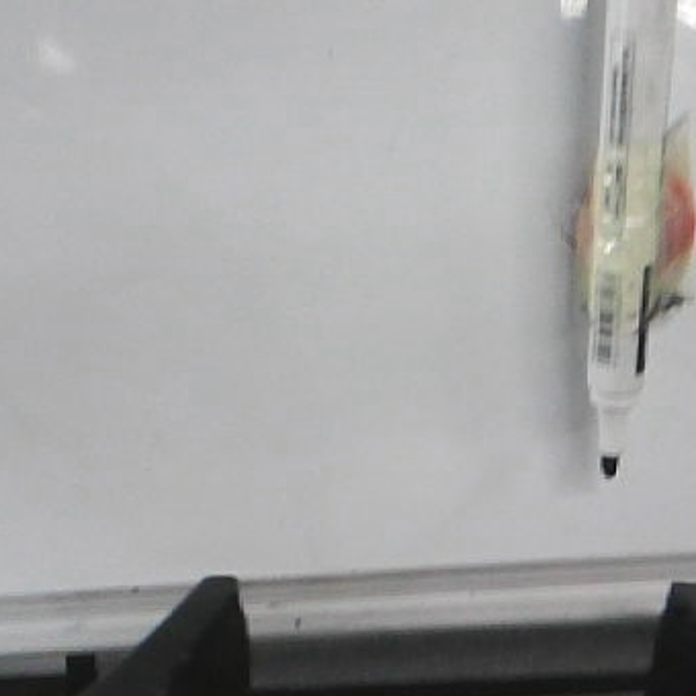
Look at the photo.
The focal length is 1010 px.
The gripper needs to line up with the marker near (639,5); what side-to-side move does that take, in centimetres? 4.7 cm to the right
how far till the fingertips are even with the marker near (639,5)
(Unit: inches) 6.1 in
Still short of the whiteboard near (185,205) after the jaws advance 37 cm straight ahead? nope
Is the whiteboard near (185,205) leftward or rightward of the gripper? left
